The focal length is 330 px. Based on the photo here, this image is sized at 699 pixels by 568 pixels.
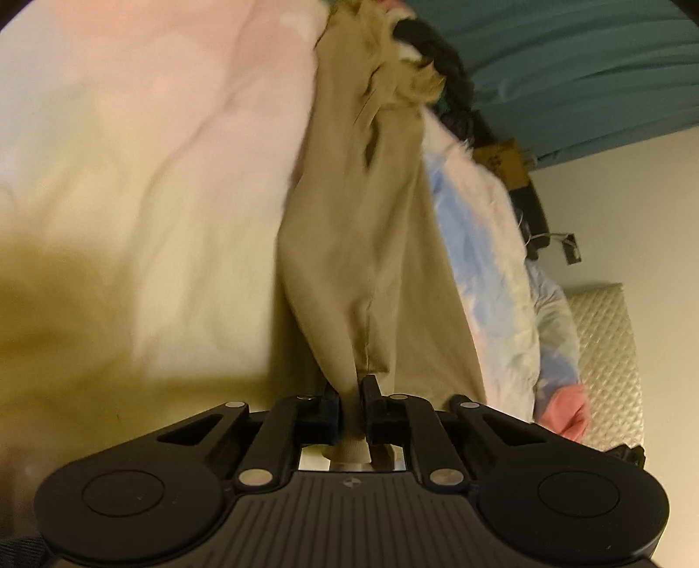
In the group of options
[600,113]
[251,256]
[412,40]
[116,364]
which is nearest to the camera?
[116,364]

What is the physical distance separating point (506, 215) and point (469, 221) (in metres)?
0.268

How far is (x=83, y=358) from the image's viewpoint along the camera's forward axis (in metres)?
0.106

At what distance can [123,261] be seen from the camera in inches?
5.12

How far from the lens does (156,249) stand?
0.472 feet

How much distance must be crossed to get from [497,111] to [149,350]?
6.583ft

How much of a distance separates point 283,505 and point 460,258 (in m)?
0.519

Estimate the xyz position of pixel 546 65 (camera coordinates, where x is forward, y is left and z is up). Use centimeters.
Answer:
(111.4, -100.3, 123.4)

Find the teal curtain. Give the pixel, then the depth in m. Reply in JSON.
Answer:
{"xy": [576, 74], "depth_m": 1.100}

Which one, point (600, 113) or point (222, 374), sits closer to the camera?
point (222, 374)

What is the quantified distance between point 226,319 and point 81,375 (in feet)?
0.276

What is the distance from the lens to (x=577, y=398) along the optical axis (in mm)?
780

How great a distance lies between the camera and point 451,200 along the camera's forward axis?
544mm

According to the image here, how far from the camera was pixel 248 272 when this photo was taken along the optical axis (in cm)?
17.8

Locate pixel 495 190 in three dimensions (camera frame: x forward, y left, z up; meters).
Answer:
(0.782, -0.383, 0.305)

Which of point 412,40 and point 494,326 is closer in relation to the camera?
point 494,326

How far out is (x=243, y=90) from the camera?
199 millimetres

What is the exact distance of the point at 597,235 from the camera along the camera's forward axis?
1493 mm

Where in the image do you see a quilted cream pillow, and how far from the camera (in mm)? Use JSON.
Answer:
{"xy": [607, 349], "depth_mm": 1210}

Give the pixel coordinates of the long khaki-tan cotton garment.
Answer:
(367, 236)
